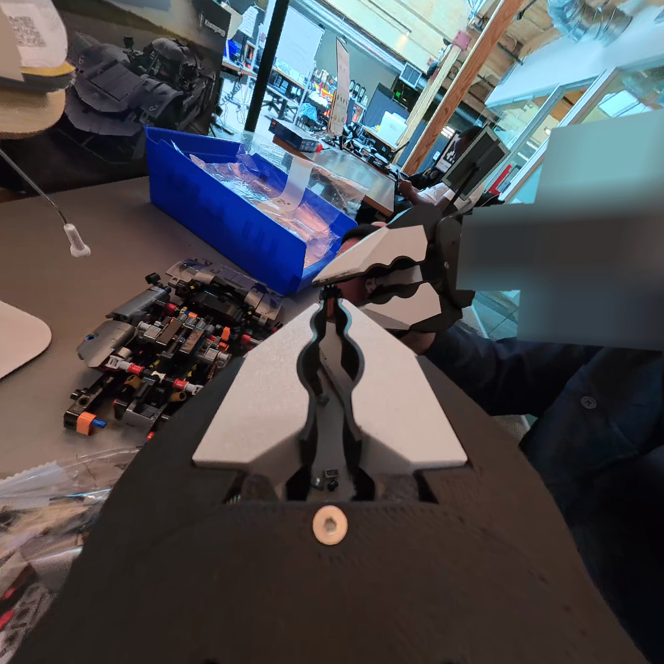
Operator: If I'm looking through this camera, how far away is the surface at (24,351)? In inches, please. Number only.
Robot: 9
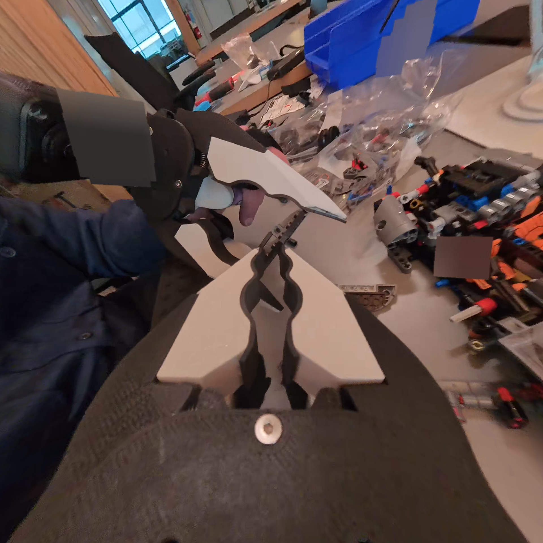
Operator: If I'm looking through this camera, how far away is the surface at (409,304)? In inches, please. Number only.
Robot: 7
